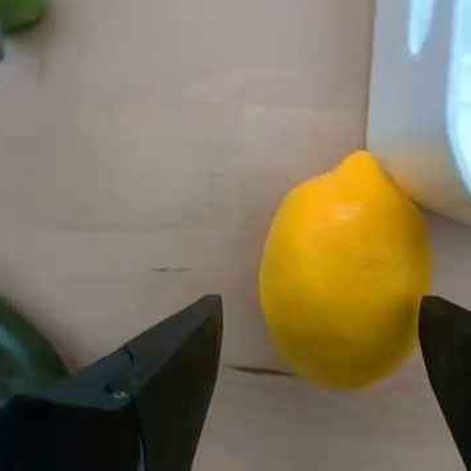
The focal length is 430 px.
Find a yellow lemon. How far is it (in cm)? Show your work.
Pixel: (344, 267)
Endpoints: (295, 188), (398, 365)
Size in the image = √((398 − 295)² + (365 − 188)²) = 205 px
Real size ≈ 5.9 cm
Distance = focal length × real size ÷ size in the image = 430 × 5.9 ÷ 205 = 12.4 cm
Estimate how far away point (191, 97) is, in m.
0.149
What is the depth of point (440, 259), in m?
0.163
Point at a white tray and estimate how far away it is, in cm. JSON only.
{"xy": [421, 144], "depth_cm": 11.0}
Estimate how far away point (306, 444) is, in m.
0.170
